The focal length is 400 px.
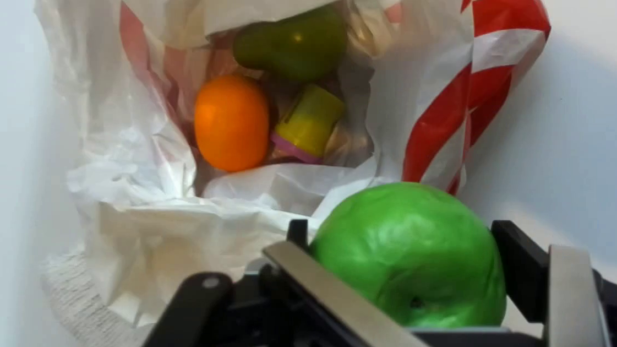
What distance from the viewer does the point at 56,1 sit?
0.323 m

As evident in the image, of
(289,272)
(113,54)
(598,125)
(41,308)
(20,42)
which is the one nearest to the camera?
(289,272)

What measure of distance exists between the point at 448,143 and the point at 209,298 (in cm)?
18.2

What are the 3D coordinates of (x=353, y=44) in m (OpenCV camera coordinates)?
(0.034, -0.096, 0.302)

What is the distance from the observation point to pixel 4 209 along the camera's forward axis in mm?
491

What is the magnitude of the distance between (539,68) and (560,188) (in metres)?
0.096

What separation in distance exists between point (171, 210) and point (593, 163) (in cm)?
32.1

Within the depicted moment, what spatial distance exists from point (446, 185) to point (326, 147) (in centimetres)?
11.4

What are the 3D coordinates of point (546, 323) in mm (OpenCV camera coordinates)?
(56, 35, 92)

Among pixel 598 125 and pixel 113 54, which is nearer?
pixel 598 125

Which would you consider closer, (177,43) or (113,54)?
(177,43)

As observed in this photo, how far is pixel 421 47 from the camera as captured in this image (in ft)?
0.791

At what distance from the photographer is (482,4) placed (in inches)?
10.07

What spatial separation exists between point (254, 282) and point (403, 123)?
0.171 meters

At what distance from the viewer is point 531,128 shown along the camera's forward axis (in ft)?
1.027

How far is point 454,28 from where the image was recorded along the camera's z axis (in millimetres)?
220

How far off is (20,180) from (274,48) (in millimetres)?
365

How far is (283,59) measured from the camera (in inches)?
11.99

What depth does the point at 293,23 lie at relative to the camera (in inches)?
11.14

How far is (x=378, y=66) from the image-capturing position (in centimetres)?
28.5

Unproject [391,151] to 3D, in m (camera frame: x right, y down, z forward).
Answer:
(0.057, -0.015, 0.275)

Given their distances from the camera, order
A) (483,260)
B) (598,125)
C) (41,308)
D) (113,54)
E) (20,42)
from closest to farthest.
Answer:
1. (483,260)
2. (598,125)
3. (113,54)
4. (20,42)
5. (41,308)
